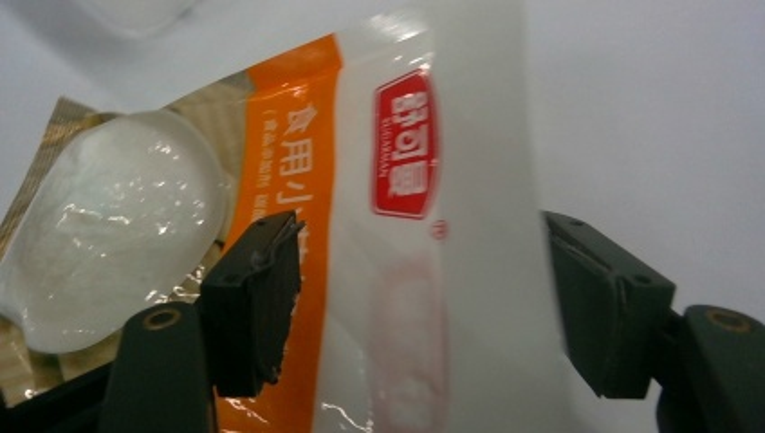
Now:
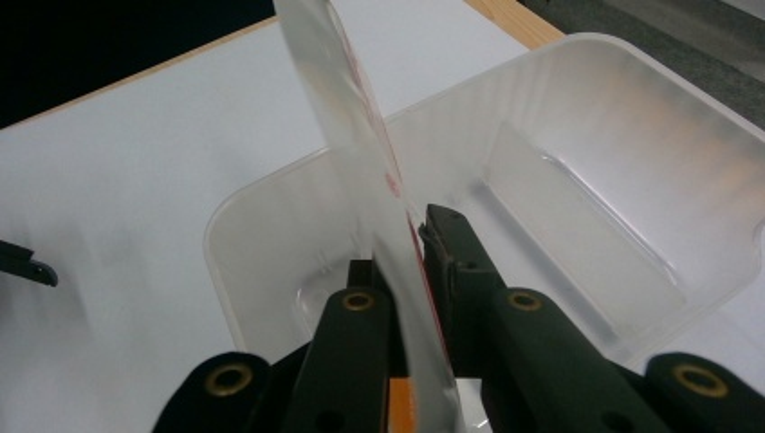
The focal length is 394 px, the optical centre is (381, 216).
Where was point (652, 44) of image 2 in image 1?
out of view
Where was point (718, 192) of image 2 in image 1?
out of view
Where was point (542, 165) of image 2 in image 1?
out of view
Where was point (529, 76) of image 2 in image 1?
out of view
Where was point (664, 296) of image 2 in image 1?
out of view
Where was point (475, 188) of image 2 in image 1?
out of view
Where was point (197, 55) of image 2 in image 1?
out of view
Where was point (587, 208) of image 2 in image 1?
out of view
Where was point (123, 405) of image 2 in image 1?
out of view
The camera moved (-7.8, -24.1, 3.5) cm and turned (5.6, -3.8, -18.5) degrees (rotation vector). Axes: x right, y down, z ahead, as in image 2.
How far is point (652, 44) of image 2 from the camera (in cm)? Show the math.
Same point in image 1: out of view, so can't triangulate
Estimated depth: about 126.0 cm
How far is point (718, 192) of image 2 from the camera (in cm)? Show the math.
Same point in image 1: out of view, so can't triangulate
Estimated depth: about 19.3 cm
